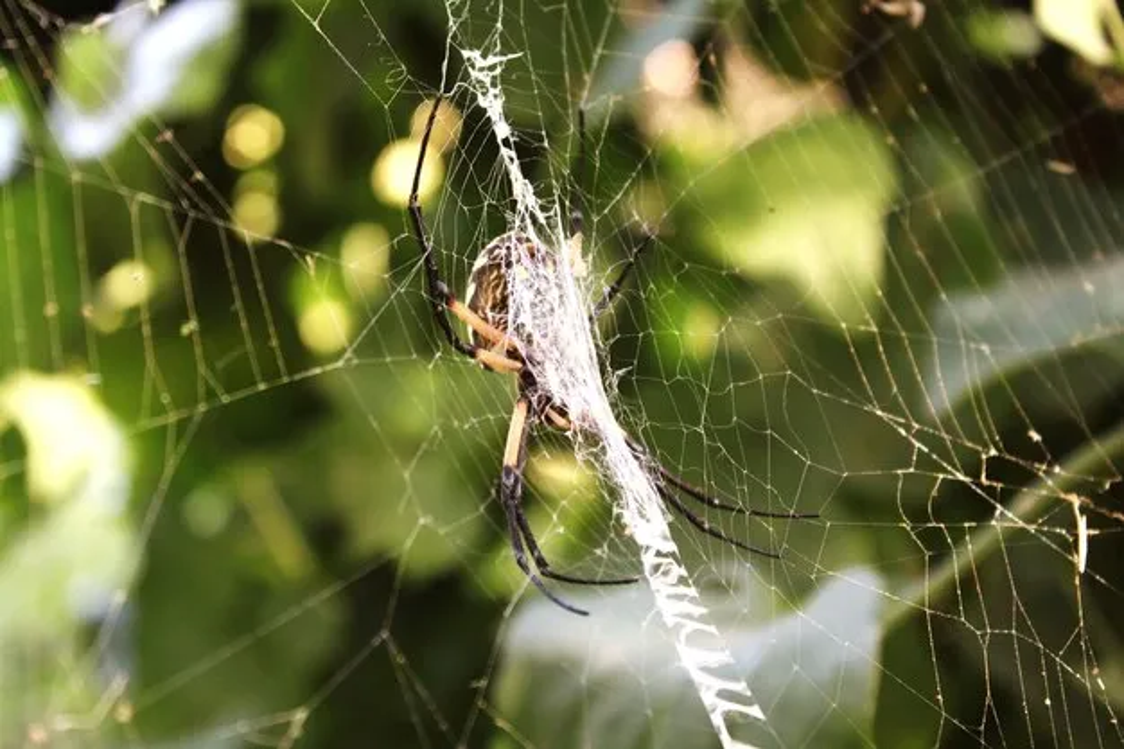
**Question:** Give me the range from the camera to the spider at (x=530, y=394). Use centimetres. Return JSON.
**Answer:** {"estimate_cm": 20.7}

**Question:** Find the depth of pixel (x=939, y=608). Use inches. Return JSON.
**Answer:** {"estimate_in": 7.1}

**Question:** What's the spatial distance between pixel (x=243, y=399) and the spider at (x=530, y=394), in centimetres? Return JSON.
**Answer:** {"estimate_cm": 5.4}

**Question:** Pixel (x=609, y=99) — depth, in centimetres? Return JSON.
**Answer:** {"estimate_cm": 22.2}

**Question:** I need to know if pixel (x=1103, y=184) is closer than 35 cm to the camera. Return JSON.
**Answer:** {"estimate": true}

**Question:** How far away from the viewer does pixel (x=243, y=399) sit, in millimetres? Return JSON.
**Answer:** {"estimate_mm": 240}

